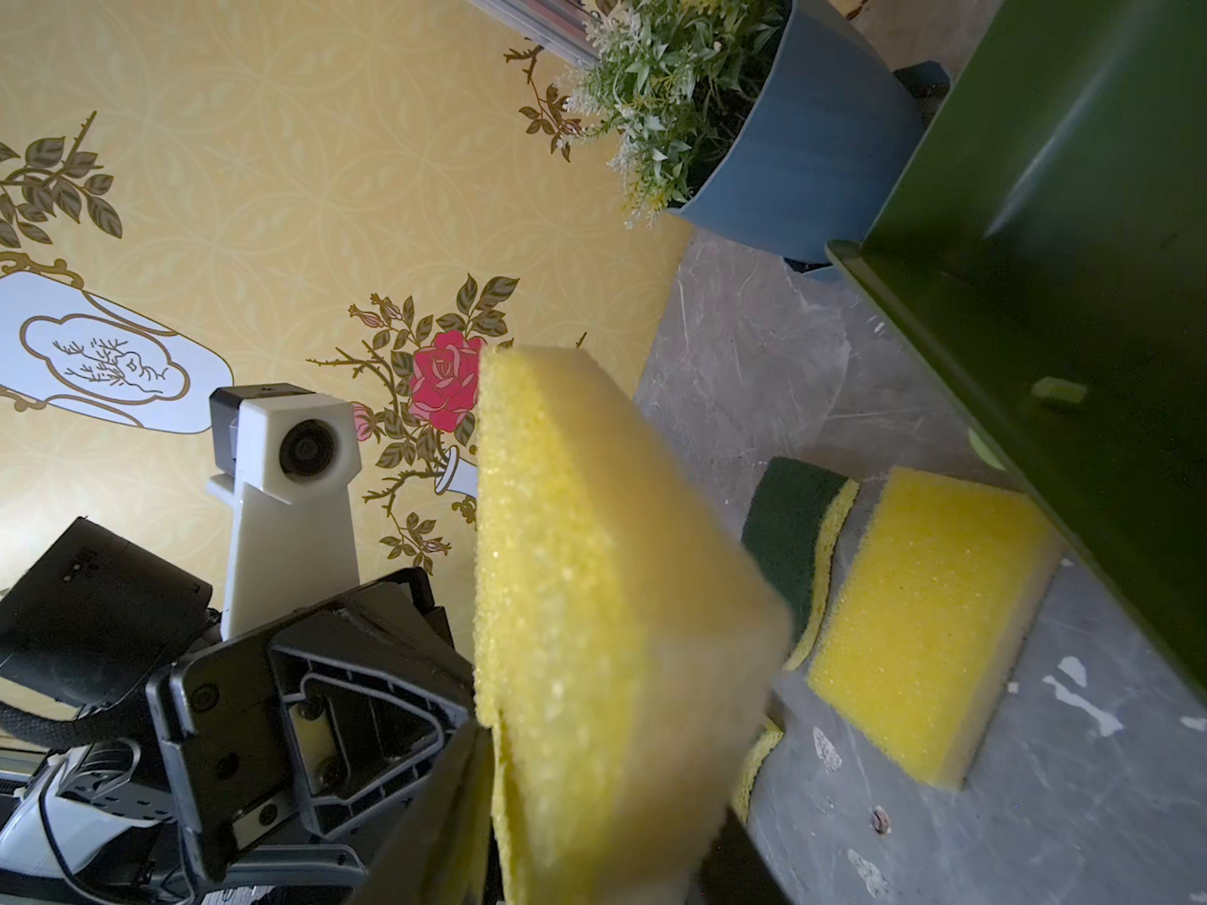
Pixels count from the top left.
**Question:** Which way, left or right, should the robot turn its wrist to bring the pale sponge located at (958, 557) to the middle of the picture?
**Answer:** Right

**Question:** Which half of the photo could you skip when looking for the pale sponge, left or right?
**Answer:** Left

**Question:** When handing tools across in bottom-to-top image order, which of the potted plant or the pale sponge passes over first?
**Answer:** The pale sponge

